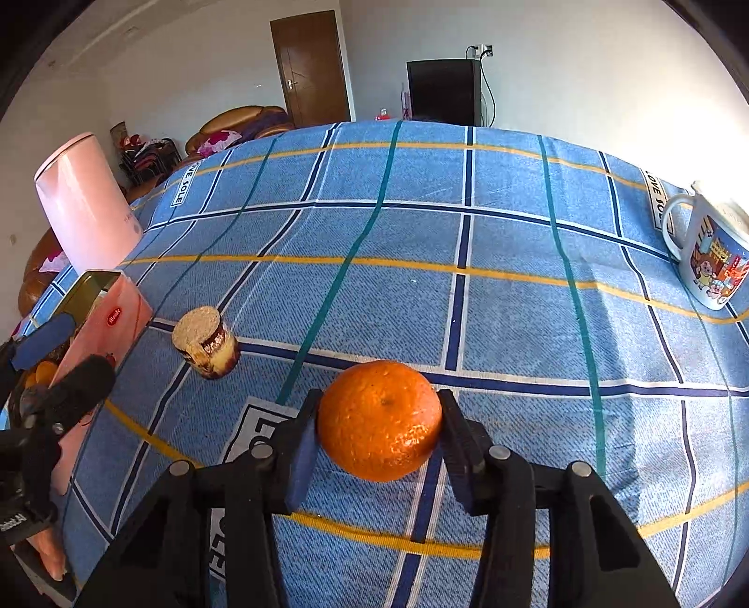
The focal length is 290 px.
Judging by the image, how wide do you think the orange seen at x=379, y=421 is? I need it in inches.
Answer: about 1.7 inches
